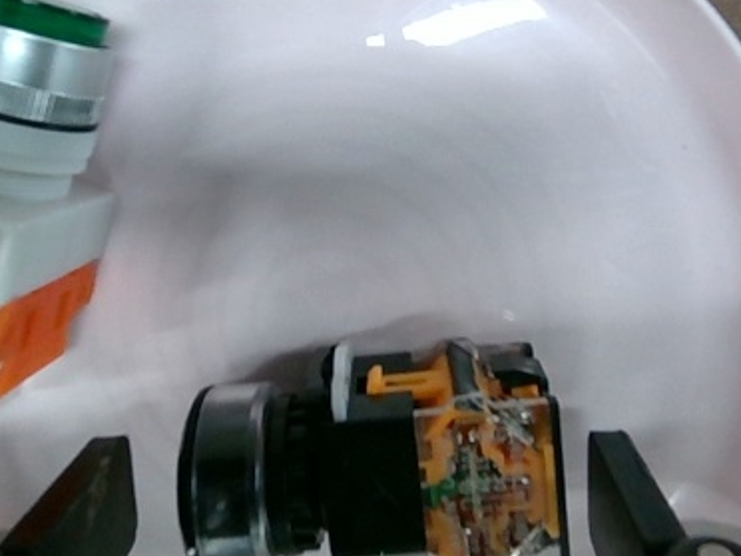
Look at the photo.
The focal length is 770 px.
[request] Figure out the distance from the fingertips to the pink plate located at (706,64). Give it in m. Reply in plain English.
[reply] Distance from the fingertips to the pink plate located at (706,64): 0.104 meters.
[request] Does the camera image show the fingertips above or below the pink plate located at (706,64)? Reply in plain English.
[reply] In the camera image, the fingertips are below the pink plate located at (706,64).
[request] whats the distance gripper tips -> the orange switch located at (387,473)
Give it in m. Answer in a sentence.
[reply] The gap from the gripper tips to the orange switch located at (387,473) is around 0.030 meters.
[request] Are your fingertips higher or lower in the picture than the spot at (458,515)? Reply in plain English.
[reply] In the picture, the fingertips appear higher than the spot at (458,515).
